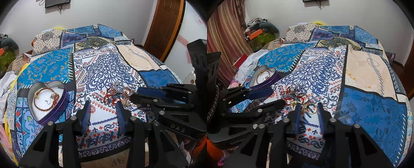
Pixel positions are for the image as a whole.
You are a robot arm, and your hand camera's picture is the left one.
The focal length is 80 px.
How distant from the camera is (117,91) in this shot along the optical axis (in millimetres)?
145

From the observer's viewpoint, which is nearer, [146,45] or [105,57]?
[105,57]

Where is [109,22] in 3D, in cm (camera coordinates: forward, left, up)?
(119.6, -10.7, 117.0)

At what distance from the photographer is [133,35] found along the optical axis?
1621 millimetres

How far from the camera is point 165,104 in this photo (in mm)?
73

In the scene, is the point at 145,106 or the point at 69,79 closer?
the point at 145,106

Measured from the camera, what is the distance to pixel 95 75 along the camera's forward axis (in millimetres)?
162

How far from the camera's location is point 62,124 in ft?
0.225

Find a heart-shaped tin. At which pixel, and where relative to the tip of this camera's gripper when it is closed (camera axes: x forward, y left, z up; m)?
(51, 116), offset (-0.018, 0.095, -0.025)

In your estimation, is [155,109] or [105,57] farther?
[105,57]

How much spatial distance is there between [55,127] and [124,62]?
0.225 m

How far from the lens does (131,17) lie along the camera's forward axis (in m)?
1.193

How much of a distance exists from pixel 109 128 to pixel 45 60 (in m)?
0.313

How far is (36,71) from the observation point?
19.3 cm

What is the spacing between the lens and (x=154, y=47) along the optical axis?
149.7cm

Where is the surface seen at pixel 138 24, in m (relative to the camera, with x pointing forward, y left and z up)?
(1.362, -0.829, 1.404)

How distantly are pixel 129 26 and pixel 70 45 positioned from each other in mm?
1642
